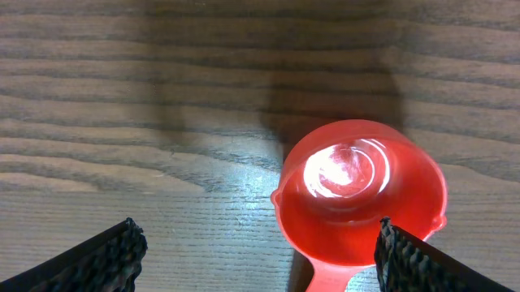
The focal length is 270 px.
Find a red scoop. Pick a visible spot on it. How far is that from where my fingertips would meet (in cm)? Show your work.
Where the fingertips would meet: at (259, 239), depth ≈ 9.5 cm
Red scoop: at (357, 191), depth ≈ 12.9 cm
Forward = object depth − fingertip depth = 12.9 − 9.5 = 3.4 cm
Right of the fingertips ≈ 4.8 cm
Down from the fingertips ≈ -1.2 cm
Total distance = √(forward² + right² + down²) = √(3.4² + 4.8² + (-1.2)²) = 6.0 cm
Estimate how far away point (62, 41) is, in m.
0.122
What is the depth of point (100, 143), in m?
0.136
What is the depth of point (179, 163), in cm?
13.6
